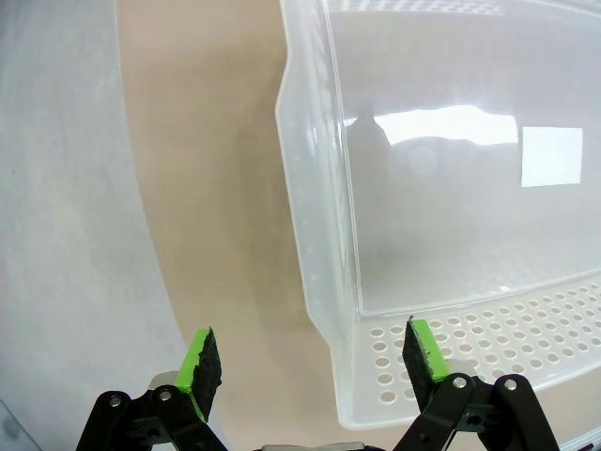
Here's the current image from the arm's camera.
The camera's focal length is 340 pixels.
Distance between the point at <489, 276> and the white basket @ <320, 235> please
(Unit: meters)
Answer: 0.141
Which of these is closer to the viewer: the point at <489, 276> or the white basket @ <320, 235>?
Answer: white basket @ <320, 235>
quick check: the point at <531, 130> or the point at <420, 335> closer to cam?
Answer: point at <420, 335>
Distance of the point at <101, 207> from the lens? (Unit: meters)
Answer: 1.086
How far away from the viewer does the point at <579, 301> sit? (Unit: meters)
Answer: 0.169
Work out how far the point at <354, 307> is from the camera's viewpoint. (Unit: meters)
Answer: 0.200
